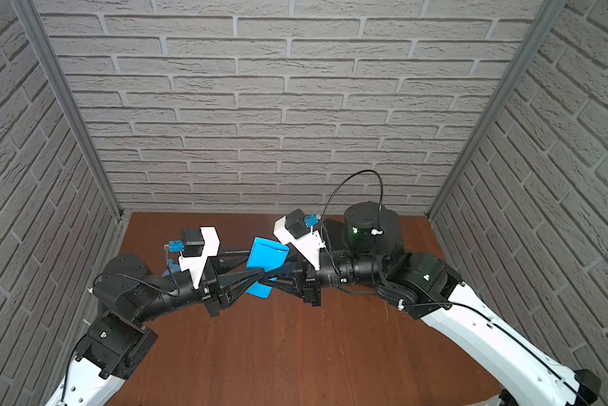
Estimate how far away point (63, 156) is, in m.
0.932
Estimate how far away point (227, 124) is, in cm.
99.9
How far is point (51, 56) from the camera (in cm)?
83.2
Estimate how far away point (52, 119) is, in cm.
89.1
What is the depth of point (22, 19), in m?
0.759
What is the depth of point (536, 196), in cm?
79.9
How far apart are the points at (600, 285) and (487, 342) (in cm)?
45.1
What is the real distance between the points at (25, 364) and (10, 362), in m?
0.053
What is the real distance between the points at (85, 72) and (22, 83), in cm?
16.8
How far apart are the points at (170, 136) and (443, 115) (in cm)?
82.3
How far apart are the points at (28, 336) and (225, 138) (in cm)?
75.1
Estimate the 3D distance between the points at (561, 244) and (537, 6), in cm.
55.1
